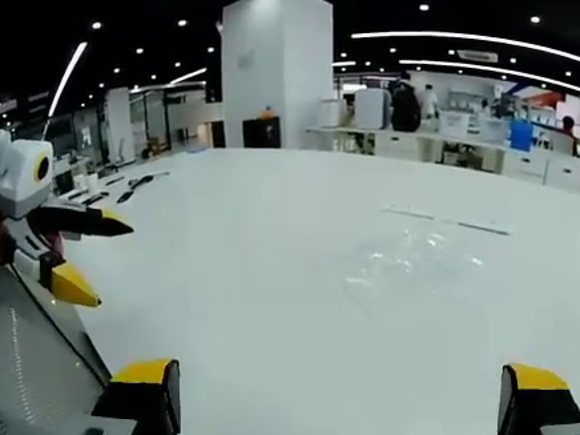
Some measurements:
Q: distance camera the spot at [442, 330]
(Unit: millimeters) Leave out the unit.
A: 258
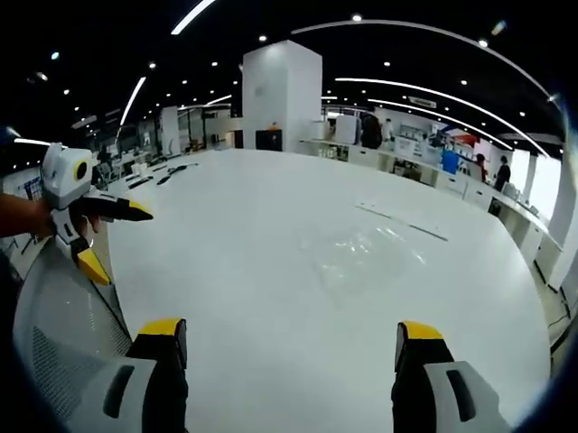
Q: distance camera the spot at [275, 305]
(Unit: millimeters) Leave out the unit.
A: 240
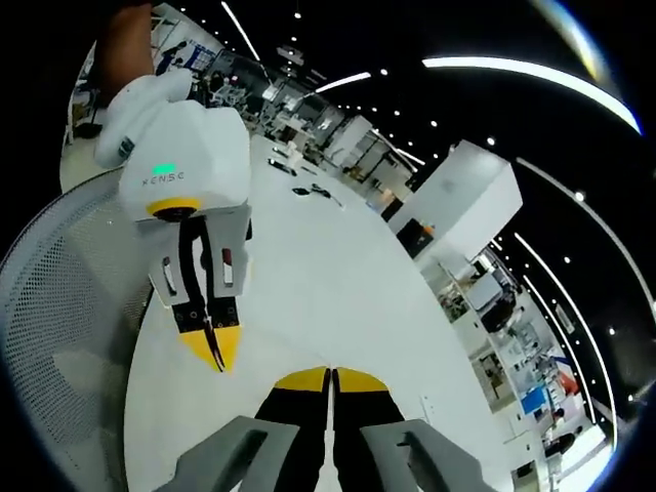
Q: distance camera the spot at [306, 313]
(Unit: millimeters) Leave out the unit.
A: 415
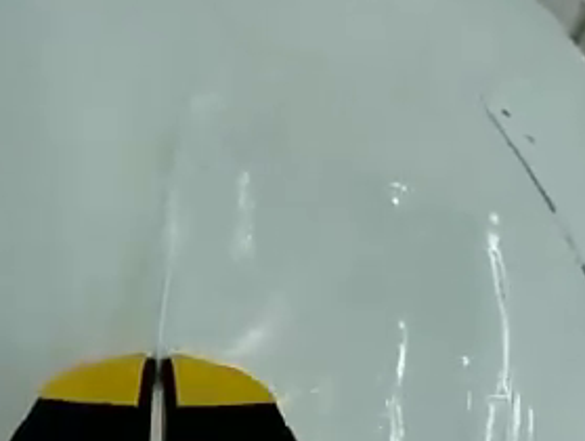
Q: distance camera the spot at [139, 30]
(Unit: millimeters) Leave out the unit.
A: 240
